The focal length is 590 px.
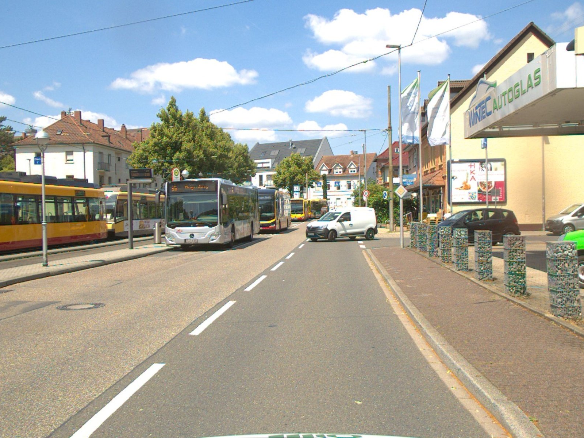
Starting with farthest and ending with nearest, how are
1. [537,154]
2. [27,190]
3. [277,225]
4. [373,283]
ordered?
1. [277,225]
2. [537,154]
3. [27,190]
4. [373,283]

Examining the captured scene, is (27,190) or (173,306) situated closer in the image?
(173,306)

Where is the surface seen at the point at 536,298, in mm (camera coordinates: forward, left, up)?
(9682, -3984, -1237)

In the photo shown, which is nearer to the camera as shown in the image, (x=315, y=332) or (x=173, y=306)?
(x=315, y=332)

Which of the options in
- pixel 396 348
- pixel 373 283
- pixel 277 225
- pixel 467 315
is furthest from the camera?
pixel 277 225

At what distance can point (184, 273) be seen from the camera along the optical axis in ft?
49.3

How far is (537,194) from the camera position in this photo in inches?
1553

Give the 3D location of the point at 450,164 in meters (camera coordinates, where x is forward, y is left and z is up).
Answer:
(39.70, -10.67, 3.47)

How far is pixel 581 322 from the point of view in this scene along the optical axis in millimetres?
7605

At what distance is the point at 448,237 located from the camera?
1717 cm

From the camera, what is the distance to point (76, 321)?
332 inches

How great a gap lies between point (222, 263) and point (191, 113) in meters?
55.4

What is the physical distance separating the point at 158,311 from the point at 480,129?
37.9ft

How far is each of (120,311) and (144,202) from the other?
3329 centimetres

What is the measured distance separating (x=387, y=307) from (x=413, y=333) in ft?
7.20

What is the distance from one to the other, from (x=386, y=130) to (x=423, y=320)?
119ft

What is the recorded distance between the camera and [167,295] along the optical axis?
11009 millimetres

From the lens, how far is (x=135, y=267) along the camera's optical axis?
56.2 ft

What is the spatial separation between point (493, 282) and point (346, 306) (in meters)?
3.73

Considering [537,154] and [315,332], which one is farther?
[537,154]

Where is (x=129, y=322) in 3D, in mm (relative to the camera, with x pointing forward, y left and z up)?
(8360, 2306, -1396)

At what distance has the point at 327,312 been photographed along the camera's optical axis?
9.26 metres

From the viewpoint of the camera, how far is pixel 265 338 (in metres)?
7.18
